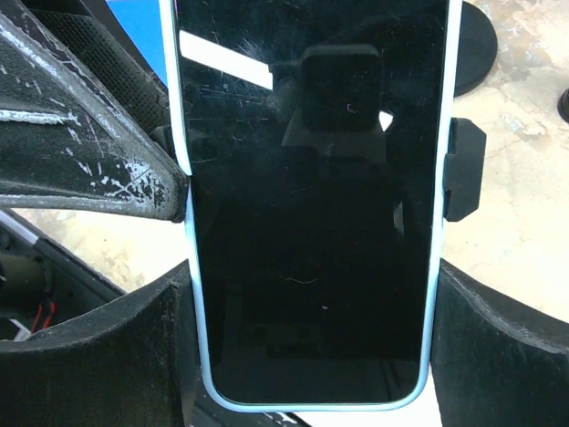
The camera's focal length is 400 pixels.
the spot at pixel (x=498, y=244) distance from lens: 14.2 in.
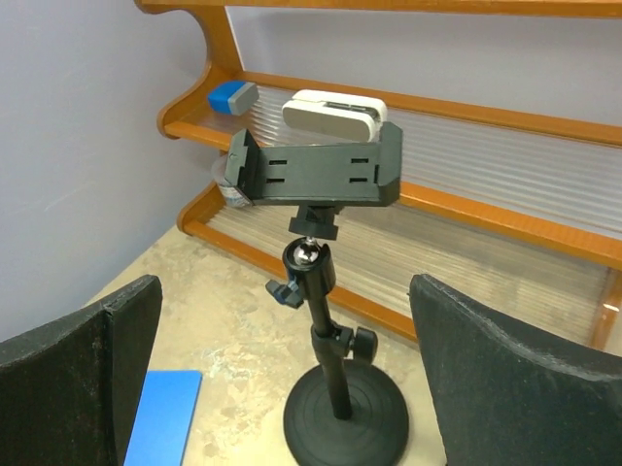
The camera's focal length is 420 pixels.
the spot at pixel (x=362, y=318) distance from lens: 17.8 in.
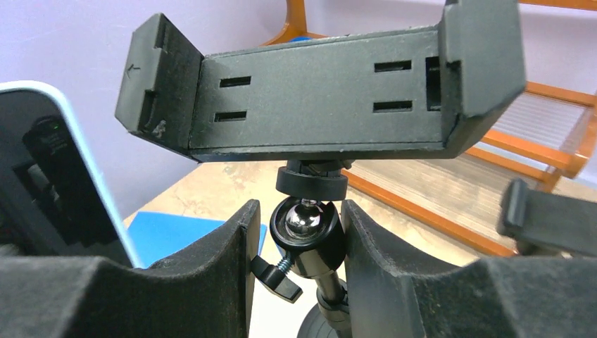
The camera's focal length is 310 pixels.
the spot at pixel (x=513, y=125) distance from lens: 17.0 in.
